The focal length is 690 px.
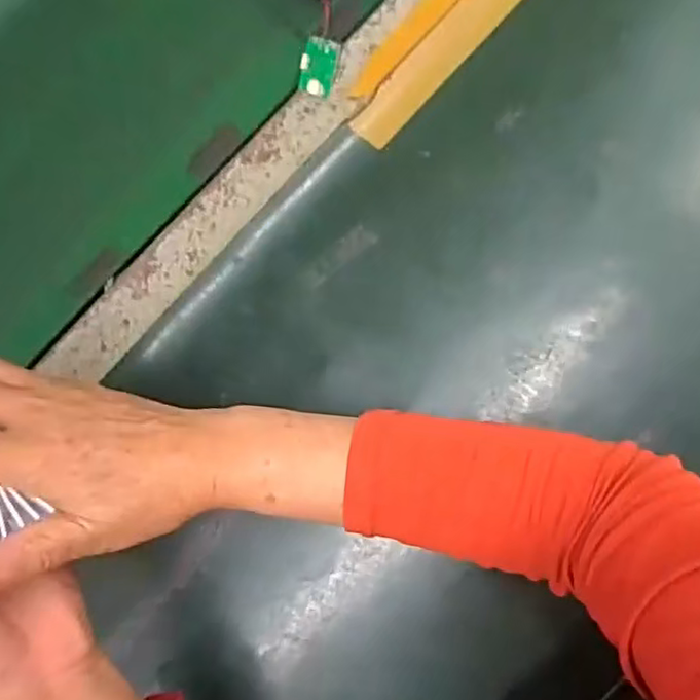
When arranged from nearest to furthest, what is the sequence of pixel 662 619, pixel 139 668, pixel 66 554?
pixel 662 619 < pixel 66 554 < pixel 139 668

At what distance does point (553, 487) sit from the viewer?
0.322 meters

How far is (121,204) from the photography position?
515 mm

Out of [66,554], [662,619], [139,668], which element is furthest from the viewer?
[139,668]

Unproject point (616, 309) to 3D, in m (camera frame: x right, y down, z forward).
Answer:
(0.165, -0.023, 0.419)

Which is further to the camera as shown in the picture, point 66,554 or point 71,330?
point 71,330

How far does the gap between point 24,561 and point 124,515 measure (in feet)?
0.149

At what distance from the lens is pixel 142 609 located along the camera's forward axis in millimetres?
431

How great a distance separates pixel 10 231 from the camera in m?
0.528

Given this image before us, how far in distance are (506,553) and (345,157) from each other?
25.5 centimetres

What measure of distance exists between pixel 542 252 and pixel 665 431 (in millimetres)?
133

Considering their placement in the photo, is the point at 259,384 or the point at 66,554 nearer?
the point at 66,554

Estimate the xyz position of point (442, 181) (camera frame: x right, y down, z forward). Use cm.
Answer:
(5.8, -9.9, 43.8)

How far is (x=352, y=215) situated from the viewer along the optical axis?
0.443 m

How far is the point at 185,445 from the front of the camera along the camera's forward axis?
34.2 cm

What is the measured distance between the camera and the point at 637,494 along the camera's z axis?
29.8cm

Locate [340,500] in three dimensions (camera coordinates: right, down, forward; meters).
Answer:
(-0.004, 0.076, 0.338)

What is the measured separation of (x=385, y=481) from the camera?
0.337m

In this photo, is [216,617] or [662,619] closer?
[662,619]

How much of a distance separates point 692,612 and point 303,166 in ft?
1.096

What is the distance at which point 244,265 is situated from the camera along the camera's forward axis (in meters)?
0.441

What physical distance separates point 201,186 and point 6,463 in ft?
0.704

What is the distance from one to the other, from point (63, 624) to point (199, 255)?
0.755 ft
